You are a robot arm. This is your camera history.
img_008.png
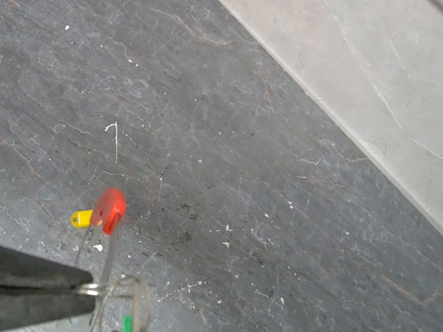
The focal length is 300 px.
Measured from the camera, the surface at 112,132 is 47 cm away.
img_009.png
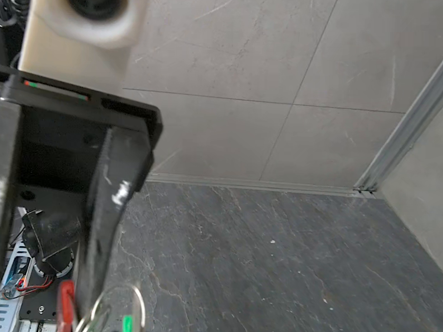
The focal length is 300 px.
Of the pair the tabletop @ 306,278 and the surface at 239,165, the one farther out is the surface at 239,165.
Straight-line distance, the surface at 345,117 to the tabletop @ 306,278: 39 cm.
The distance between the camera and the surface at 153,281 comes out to 53 cm.
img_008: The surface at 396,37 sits 60 cm from the camera.
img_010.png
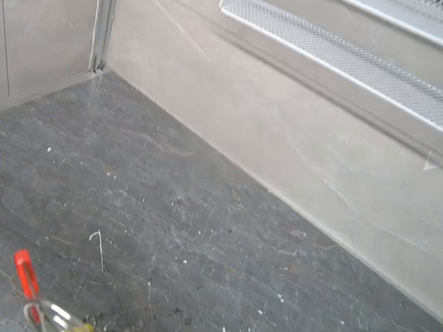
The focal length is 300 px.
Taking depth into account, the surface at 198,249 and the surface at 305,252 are 23 cm apart.
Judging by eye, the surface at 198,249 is 55 cm from the camera.
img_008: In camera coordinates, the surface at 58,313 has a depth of 8 cm.
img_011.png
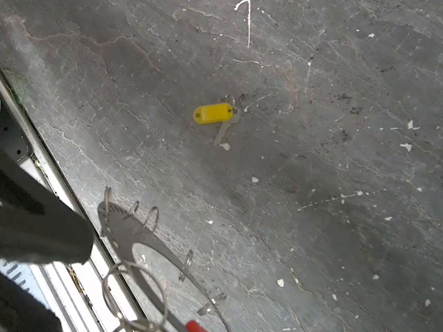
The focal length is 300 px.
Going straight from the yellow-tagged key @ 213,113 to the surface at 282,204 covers 13 cm.
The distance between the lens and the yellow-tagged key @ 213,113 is 40 cm.
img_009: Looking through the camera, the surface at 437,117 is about 84 cm away.
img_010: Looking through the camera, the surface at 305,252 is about 66 cm away.
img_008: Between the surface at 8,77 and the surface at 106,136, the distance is 19 cm.
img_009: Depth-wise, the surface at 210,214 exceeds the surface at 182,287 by 15 cm.
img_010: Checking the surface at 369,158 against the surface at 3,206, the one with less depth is the surface at 3,206.
